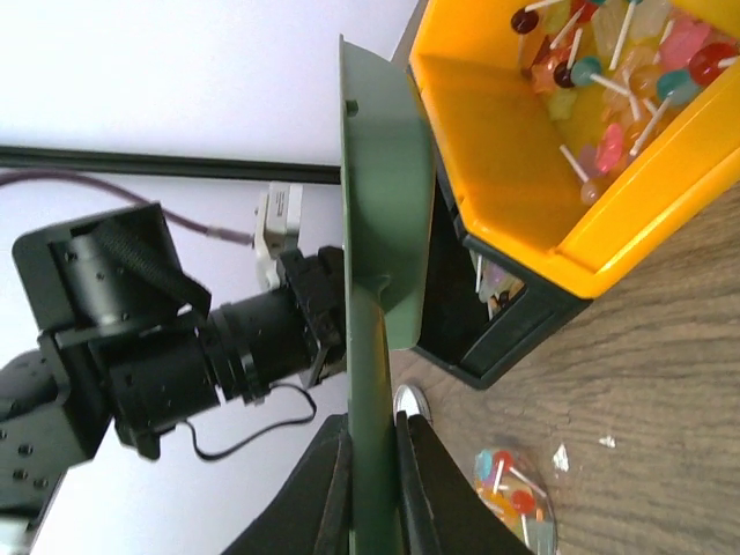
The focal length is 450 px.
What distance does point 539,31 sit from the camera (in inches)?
10.48

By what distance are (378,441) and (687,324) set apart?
6.99 inches

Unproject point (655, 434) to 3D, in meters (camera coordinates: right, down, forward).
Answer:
(0.134, 0.073, 0.208)

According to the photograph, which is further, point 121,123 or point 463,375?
point 121,123

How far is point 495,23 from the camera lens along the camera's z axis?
268 millimetres

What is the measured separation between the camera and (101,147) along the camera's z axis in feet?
2.456

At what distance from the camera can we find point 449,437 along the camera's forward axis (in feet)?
1.355

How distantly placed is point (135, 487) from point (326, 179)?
608mm

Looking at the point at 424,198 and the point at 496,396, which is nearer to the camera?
the point at 424,198

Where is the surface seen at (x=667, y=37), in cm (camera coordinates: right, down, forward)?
(13.2, -10.5, 19.6)

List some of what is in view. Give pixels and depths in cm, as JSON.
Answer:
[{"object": "green scoop", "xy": [387, 231], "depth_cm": 11.8}, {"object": "yellow bin", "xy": [509, 197], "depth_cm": 22.2}]

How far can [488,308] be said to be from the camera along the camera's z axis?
32.9 cm

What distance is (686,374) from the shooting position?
19.3 centimetres

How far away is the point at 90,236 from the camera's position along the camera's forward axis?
0.220 m

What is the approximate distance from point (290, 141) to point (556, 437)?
65.8 cm

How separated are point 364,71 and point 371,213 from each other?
0.160 ft

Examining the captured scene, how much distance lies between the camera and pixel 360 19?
535 millimetres

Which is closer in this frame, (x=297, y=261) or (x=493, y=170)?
(x=493, y=170)
